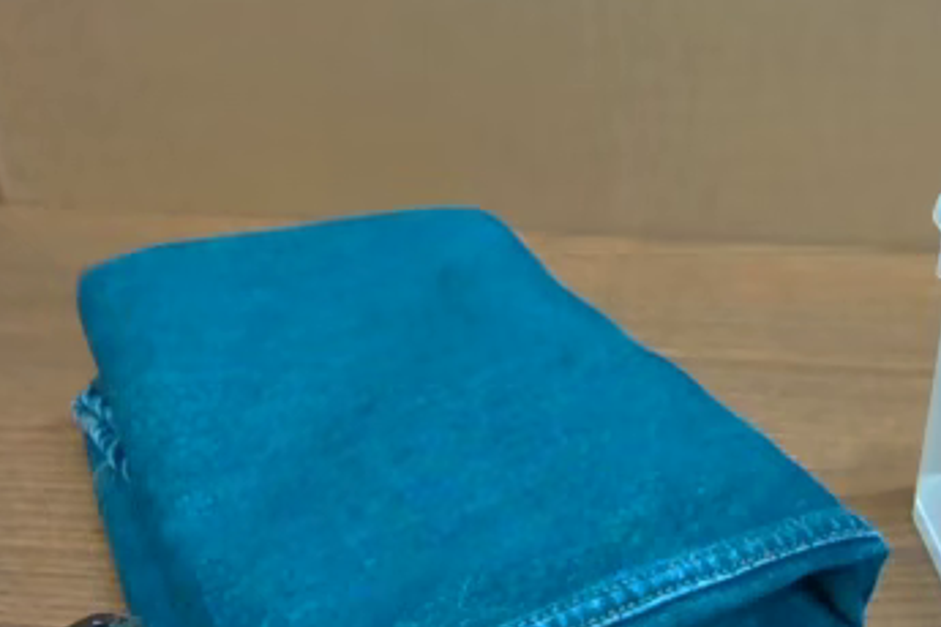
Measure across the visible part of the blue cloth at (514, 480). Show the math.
Physical size ~ 21.0 cm
Edges: (126, 596), (733, 416)
Apparent size = sqrt((733 - 126)**2 + (596 - 416)**2) = 633 px
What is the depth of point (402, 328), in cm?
36.0
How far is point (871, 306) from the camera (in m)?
0.538
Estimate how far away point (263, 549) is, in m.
0.256
